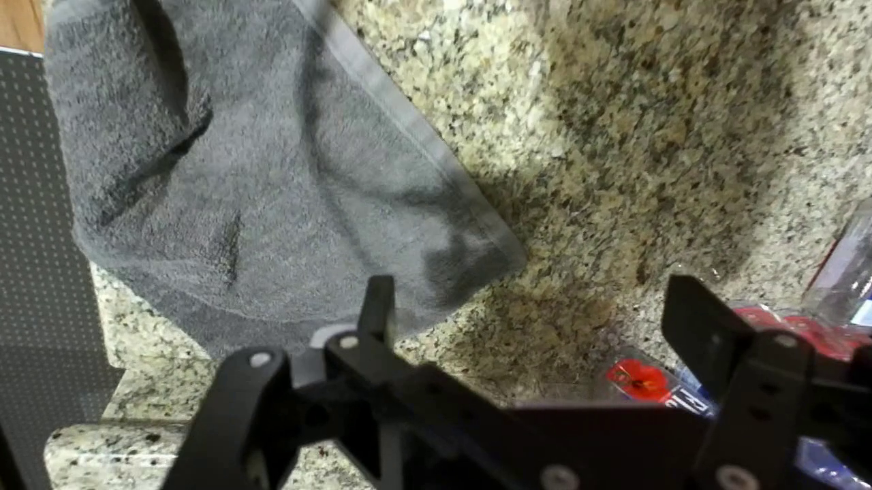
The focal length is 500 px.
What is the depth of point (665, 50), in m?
0.384
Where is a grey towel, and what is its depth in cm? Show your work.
Position in the image: (259, 170)
Opposite edges: (68, 184), (450, 149)
Size in pixels = √((450 - 68)² + (184 - 149)²) = 384 px
True size ≈ 25.9 cm
Depth = focal length · true size / size in pixels = 500 · 25.9 / 384 = 33.7 cm
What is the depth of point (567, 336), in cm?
54.6
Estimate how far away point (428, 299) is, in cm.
45.6
